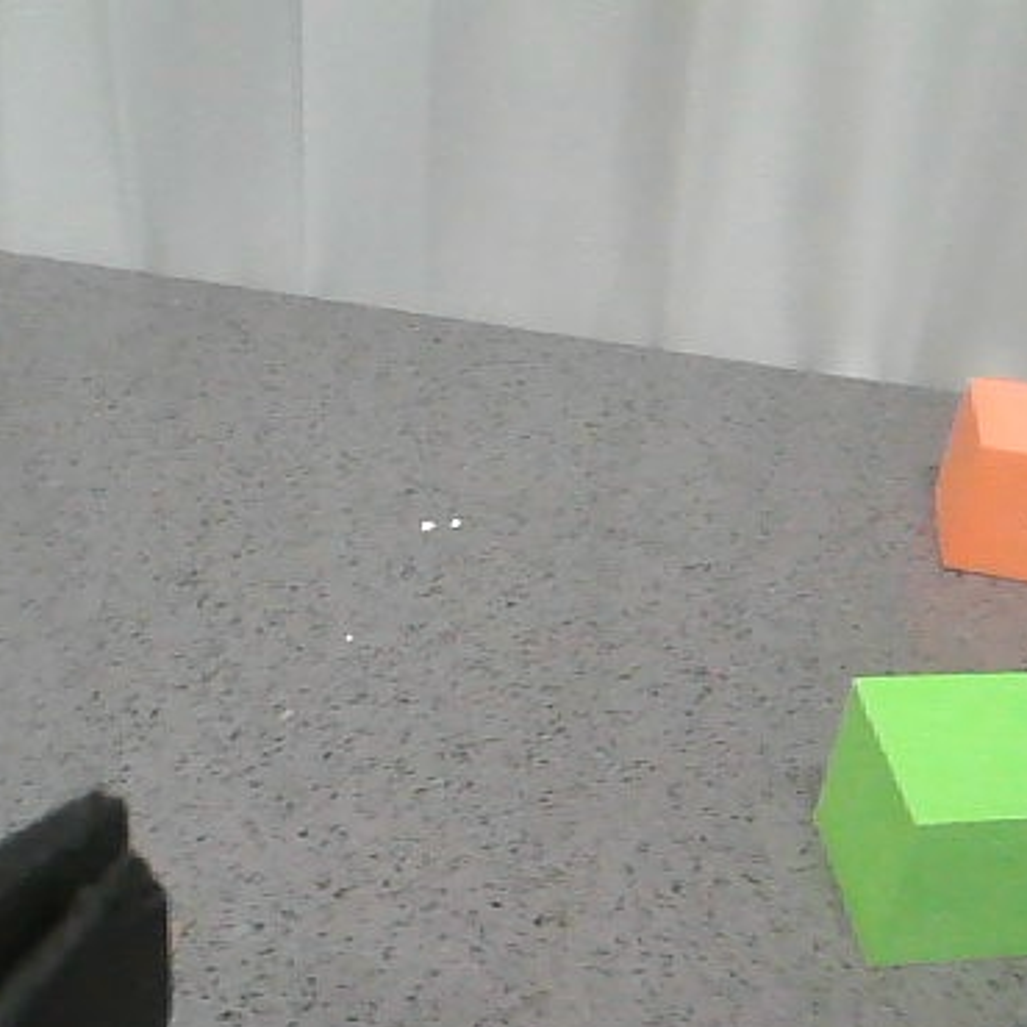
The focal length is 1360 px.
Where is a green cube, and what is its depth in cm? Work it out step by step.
Pixel: (953, 764)
Endpoints: (944, 674), (952, 957)
Apparent size = sqrt((952 - 944)^2 + (957 - 674)^2) = 283 px
Actual size: about 8.4 cm
Distance = focal length * actual size / apparent size = 1360 * 8.4 / 283 = 40.4 cm
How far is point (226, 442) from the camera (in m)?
0.589
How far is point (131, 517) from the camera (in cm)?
54.0
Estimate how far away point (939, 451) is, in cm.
64.9
